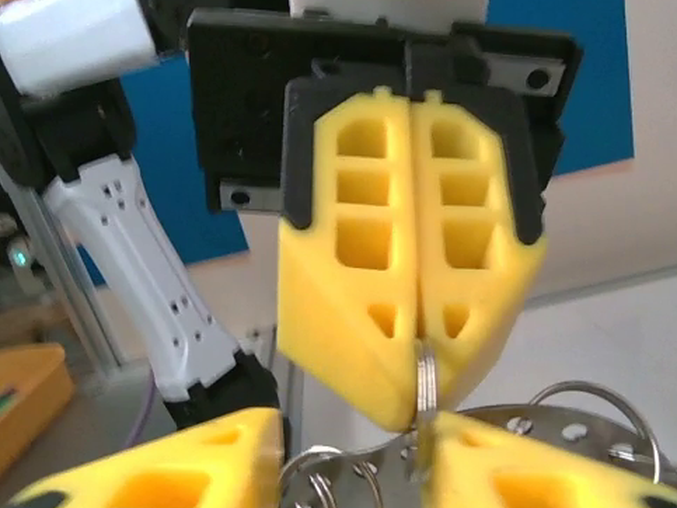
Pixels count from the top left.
For this image, is the camera closer to the point at (240, 59) or not, when compared with the point at (477, 310)?
(A) No
(B) Yes
Answer: A
Can you estimate how far the point at (351, 361) is from the point at (484, 399)?
(A) 87cm
(B) 145cm
(C) 31cm
(D) 52cm
Answer: D
Which one's nearer, the point at (571, 25) or the point at (351, 361)?
(A) the point at (571, 25)
(B) the point at (351, 361)
Answer: B
Range to the point at (261, 382)?
(A) 73cm
(B) 31cm
(C) 20cm
(D) 47cm
Answer: D
What distance is the point at (60, 281) from the camera at?
(A) 255cm
(B) 76cm
(C) 170cm
(D) 114cm
Answer: B
